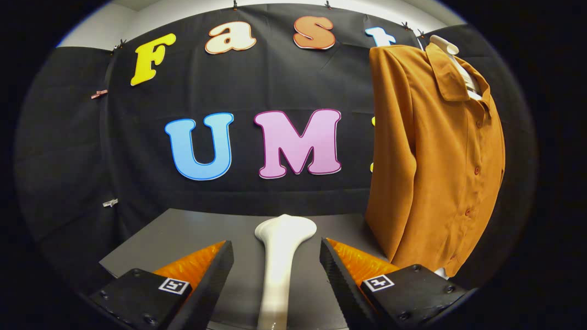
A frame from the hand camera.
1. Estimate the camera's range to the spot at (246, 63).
64.3 cm
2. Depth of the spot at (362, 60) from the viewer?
67.9 cm
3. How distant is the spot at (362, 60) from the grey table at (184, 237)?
102.5 cm
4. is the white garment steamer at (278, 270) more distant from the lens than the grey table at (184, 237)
no
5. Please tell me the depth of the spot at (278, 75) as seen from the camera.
66.7 cm
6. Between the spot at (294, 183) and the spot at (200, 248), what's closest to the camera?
the spot at (200, 248)
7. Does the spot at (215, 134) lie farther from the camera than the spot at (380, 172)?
yes
